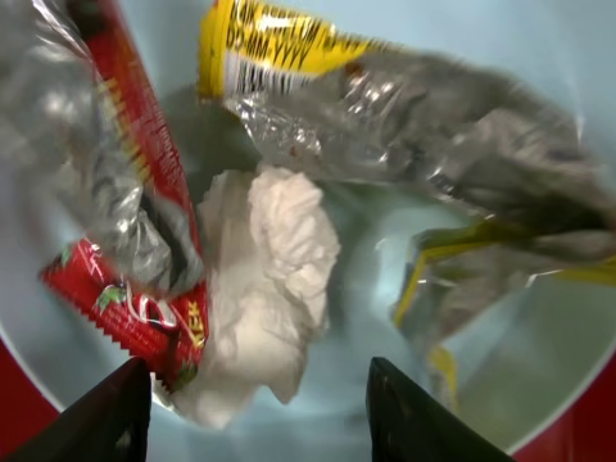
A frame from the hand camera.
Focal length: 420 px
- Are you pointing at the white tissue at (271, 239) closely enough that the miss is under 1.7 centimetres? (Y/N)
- N
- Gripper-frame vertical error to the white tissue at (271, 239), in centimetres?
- In the end effector's frame, the vertical correction needed to align with the white tissue at (271, 239) is 3.0 centimetres up.
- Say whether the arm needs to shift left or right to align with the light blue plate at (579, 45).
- Should be right.
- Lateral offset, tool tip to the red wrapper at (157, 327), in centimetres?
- Probably 2.2 centimetres to the left.
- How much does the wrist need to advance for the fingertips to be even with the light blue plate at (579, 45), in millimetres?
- Approximately 55 millimetres.
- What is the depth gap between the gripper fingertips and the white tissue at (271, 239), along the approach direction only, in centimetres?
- Roughly 1.2 centimetres.
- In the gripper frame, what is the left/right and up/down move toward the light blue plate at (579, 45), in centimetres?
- Shift 8.8 centimetres to the right and 6.8 centimetres up.
